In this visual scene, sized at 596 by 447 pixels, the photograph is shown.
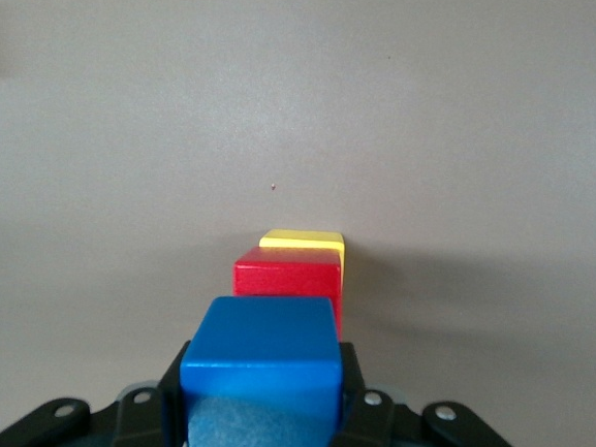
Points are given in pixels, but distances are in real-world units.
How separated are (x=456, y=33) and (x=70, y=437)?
0.288 metres

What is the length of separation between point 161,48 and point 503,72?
0.753 ft

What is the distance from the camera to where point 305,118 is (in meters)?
0.270

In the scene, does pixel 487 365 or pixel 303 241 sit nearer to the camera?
pixel 303 241

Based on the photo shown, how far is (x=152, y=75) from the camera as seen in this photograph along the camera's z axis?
0.273m

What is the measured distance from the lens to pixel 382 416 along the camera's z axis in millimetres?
107

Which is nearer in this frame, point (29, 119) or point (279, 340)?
point (279, 340)

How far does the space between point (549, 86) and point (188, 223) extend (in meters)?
0.259

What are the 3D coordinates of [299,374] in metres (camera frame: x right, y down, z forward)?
(0.000, 0.046, 0.123)

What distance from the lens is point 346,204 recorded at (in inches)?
10.79

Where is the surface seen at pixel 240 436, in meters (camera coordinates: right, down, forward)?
(-0.018, 0.068, 0.127)

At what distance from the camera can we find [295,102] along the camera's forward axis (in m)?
0.269

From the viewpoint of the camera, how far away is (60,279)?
11.54 inches

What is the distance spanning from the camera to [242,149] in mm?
275

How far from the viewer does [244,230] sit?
0.280 m

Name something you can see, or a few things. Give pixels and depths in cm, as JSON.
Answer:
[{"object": "yellow cube", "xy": [302, 241], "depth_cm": 23.4}, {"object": "red cube", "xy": [287, 278], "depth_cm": 17.9}, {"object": "blue cube", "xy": [263, 357], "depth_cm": 12.5}]

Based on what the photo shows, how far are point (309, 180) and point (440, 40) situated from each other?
12.5 centimetres

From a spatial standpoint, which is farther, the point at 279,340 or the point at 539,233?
the point at 539,233
